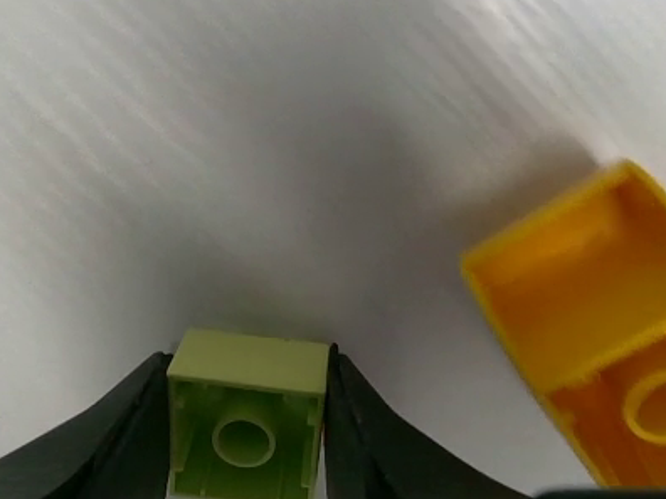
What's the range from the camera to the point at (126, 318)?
About 14.9 centimetres.
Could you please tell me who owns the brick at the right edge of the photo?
I can't tell from the photo.
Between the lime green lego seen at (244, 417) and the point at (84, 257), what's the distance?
About 5.1 centimetres.
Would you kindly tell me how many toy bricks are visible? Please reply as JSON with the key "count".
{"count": 2}
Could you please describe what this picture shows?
A green toy brick sits between two dark gripper fingers above a pale grey surface, with a yellow-orange toy brick partly in view on the right.
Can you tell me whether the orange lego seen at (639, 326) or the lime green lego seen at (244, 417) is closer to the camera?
The orange lego.
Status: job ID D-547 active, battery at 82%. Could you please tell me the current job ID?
D-547
